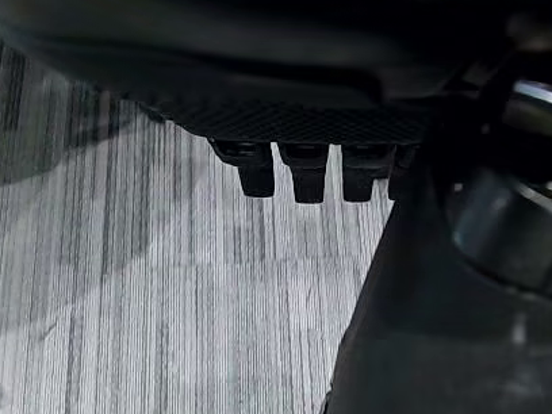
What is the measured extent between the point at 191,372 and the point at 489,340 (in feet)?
1.99

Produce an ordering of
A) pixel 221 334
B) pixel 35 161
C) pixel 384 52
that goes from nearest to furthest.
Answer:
1. pixel 384 52
2. pixel 221 334
3. pixel 35 161

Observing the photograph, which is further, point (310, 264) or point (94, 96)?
point (94, 96)

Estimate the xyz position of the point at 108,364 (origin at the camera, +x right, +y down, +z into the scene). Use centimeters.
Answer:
(-23.2, 22.4, 60.9)

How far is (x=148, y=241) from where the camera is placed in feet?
2.20

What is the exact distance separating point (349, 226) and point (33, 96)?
22.47 inches

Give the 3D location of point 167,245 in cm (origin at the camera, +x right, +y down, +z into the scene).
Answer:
(-16.3, 6.1, 66.5)

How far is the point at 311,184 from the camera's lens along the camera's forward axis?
0.19 metres

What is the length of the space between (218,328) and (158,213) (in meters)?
0.21

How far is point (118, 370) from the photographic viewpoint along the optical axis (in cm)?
60.5

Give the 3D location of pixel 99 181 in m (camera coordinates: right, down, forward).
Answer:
(-0.273, -0.036, 0.713)

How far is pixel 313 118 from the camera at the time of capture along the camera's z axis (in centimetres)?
7.3

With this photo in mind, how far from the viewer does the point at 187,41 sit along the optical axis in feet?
0.17

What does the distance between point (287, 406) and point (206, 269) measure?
235 mm

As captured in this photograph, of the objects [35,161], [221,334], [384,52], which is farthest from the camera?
[35,161]

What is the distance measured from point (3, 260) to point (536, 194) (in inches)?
30.38

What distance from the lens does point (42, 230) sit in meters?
0.69

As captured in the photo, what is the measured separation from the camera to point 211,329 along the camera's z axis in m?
0.61

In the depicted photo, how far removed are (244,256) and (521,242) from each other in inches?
24.15

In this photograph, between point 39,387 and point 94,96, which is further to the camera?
point 94,96

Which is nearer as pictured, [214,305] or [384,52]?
[384,52]

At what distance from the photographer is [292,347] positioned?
588 millimetres

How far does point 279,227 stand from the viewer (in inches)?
25.79
